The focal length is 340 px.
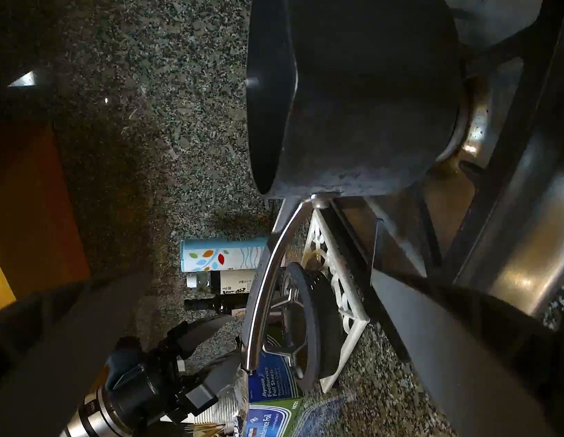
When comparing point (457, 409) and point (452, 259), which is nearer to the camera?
point (457, 409)

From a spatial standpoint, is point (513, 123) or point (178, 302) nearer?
point (513, 123)

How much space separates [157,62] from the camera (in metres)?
0.548

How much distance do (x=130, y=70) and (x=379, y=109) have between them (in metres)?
0.548

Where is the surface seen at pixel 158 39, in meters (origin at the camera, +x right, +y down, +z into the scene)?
(-0.212, -0.308, 0.525)

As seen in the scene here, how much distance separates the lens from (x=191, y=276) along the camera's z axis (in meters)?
0.739

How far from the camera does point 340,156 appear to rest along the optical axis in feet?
0.534

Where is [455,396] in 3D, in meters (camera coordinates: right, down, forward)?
(0.038, 0.039, 0.071)

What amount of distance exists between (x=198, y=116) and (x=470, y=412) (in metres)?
0.640

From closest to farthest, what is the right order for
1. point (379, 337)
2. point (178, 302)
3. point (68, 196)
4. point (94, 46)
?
point (379, 337) < point (94, 46) < point (68, 196) < point (178, 302)

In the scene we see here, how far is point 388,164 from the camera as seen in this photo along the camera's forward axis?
0.174 metres

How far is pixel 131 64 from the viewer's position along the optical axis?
0.539 meters

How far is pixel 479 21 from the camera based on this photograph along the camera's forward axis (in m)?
0.161

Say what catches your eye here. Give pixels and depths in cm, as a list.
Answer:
- dark speckled pot (363,82): 14.4 cm

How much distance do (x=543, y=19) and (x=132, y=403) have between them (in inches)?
18.79

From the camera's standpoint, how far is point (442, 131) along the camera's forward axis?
16.7 cm

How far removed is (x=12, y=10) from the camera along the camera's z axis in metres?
0.436

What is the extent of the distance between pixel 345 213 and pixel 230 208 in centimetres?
45.3
